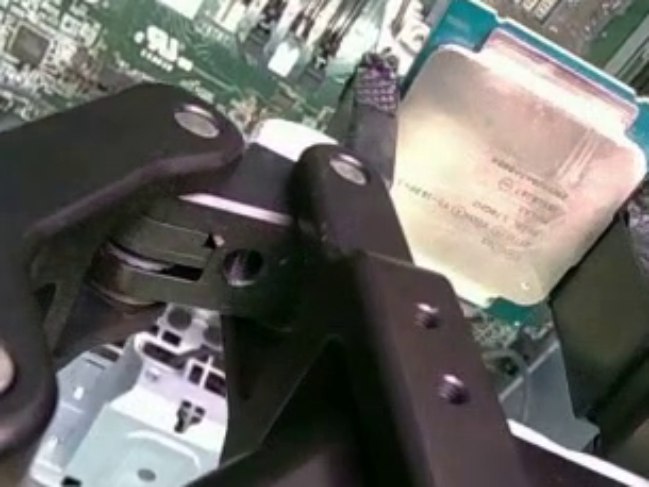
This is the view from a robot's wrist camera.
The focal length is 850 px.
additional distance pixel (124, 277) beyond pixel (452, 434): 3.0cm
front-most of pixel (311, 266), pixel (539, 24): Pixel (311, 266)
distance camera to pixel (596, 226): 14.4cm
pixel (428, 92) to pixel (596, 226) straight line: 3.9cm
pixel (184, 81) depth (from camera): 29.9cm
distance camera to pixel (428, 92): 13.5cm
